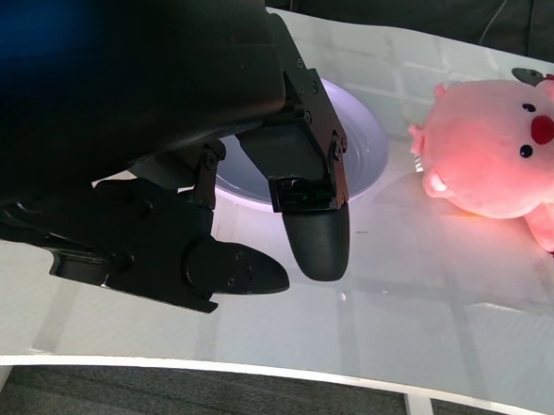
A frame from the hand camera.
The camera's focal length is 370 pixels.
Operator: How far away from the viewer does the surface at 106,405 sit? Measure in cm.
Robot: 82.7 cm.
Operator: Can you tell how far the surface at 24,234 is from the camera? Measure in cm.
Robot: 7.8 cm.
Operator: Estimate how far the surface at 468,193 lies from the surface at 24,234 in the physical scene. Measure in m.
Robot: 0.296 m.
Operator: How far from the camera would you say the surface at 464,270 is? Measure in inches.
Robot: 11.5 in.
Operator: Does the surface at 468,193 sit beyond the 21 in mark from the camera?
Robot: Nope.
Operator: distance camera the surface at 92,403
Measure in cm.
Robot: 82.4 cm.
